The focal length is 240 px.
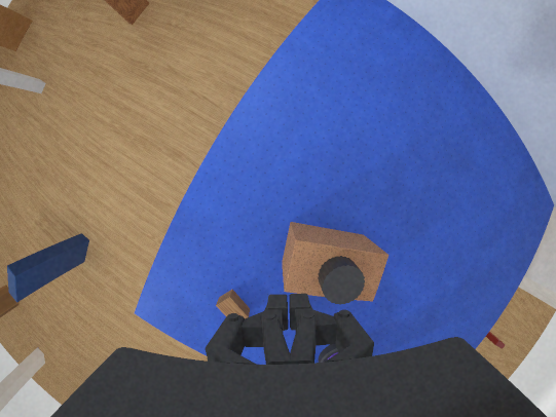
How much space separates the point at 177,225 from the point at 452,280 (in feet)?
1.726

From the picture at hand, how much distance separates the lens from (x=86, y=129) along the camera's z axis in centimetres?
117.8

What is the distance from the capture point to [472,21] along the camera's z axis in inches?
8.15

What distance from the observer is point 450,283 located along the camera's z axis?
0.383 m

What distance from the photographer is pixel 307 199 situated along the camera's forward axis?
13.83 inches

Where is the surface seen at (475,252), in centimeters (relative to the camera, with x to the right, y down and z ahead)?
(40.6, 8.9, 37.3)

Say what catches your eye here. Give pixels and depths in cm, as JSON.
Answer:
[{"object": "box", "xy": [323, 249], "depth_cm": 26.5}, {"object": "cap", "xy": [340, 279], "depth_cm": 24.1}, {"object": "block", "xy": [232, 304], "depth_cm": 34.9}]

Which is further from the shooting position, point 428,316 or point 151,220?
point 151,220

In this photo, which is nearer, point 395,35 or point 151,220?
point 395,35

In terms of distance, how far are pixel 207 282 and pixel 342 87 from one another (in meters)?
0.376

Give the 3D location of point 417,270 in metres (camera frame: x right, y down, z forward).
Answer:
(0.253, 0.112, 0.375)

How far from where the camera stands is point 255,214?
354 millimetres

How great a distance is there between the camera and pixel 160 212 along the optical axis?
1276 millimetres

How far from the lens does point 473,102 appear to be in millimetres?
323

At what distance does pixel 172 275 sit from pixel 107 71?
157.1 cm

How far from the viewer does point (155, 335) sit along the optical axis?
4.665ft

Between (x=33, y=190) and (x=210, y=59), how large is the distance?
1750mm
